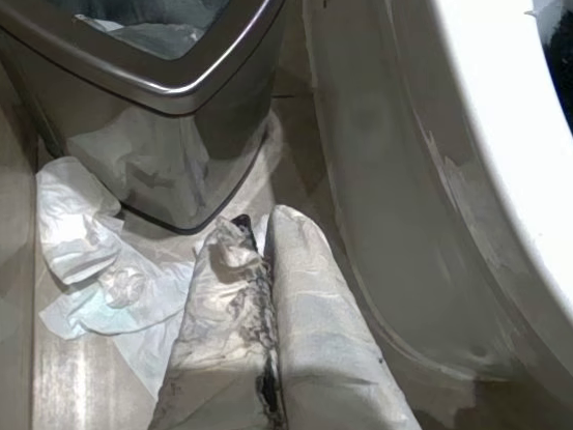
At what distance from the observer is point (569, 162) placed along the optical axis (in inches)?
12.51

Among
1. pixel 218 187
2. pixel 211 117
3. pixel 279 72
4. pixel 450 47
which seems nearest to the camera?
pixel 450 47

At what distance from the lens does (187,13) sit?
23.60 inches

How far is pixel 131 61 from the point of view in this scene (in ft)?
1.491

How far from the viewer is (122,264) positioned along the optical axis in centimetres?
67.6

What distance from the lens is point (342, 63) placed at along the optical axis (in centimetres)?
62.5

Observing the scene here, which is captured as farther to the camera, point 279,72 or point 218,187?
point 279,72

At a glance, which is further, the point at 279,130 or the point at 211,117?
the point at 279,130

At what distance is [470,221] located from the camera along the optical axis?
341 mm

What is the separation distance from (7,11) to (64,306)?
0.314 m

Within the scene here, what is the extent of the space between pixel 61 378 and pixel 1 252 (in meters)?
0.153

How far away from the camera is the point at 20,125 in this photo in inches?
25.40

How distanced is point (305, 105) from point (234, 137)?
19.4cm

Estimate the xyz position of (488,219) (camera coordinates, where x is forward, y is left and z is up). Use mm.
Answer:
(322, -91, -3)

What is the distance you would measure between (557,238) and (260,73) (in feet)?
0.995

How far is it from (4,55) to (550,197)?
0.404 metres

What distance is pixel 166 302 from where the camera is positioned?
676 mm

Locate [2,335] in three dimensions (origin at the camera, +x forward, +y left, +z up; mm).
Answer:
(555, 248, -104)

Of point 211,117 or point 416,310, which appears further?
point 416,310

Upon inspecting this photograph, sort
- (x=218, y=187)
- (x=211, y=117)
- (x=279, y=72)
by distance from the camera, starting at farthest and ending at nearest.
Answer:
(x=279, y=72) > (x=218, y=187) > (x=211, y=117)

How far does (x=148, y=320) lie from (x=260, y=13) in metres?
0.339

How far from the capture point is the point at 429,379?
704mm

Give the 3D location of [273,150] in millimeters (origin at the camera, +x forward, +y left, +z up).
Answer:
(748, 17, 69)
